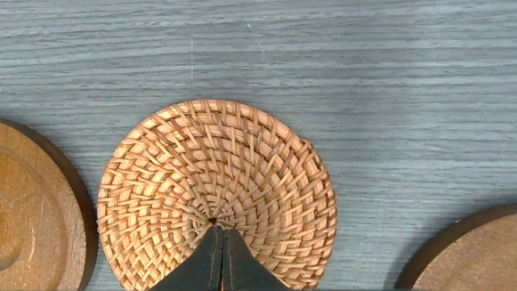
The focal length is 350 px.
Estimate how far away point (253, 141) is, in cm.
14.4
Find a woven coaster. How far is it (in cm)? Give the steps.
Position in the image: (205, 163)
Opposite edges: (98, 196), (333, 193)
Size in the image = √((333 - 98)² + (196 - 193)²) = 235 px
Physical size ≈ 10.3 cm
Depth = focal length · physical size / size in the image = 350 · 10.3 / 235 = 15.3 cm
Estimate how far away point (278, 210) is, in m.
0.147
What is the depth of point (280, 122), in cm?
14.2
